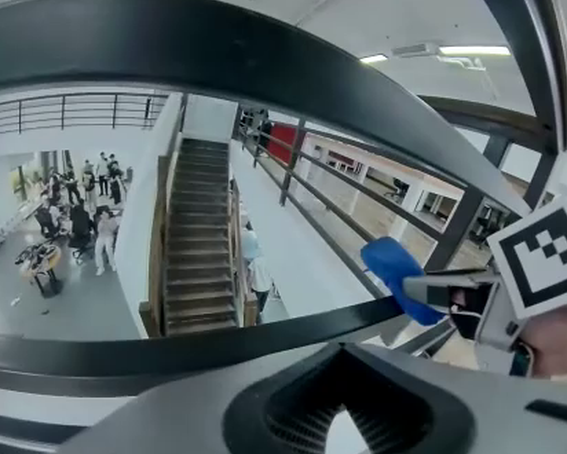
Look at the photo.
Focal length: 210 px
[request] Is the spot at pixel (202,292) more distant from the camera than 200 cm? Reply YES or NO.
[reply] YES
[request] Distance of the blue cloth at pixel (398,281) from camera < 40 cm? Reply YES or NO.
[reply] YES
[request] Compare the spot at pixel (190,200) with the spot at pixel (202,293): which one is closer to the camera?
[reply] spot at pixel (202,293)
[request] Less than 110 cm between the lens and the spot at pixel (519,160)? Reply YES or NO.
[reply] NO
[request] How far away from the viewer does the spot at pixel (185,240) sit in cm?
[reply] 403
[request] If I'm looking through this camera, how far away is the spot at pixel (190,284) in cm?
[reply] 369
[request] How much distance lies between the blue cloth at pixel (398,281) and the spot at pixel (190,200), point to point in cm?
[reply] 477
[request] Camera distance of the spot at pixel (194,212) in cm?
[reply] 436
